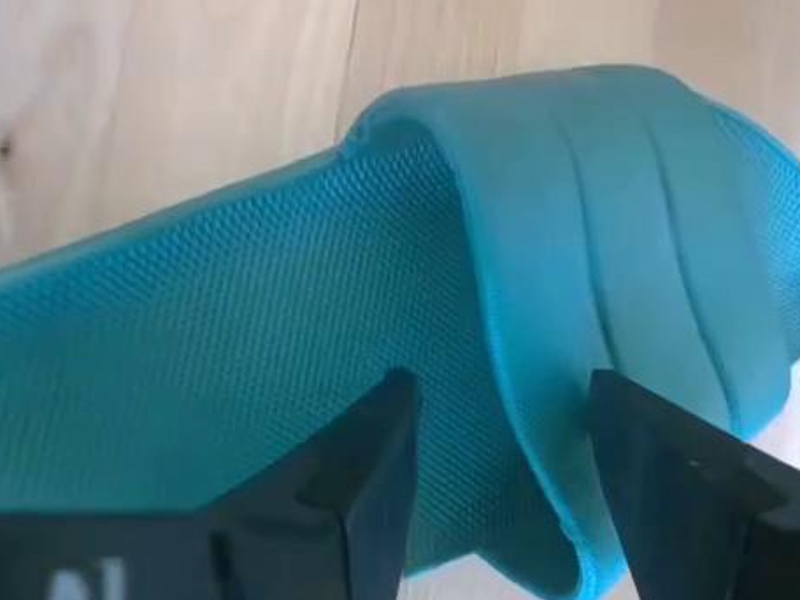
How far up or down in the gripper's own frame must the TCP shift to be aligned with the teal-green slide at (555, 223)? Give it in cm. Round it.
up: 3 cm
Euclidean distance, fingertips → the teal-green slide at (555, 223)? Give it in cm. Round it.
4 cm
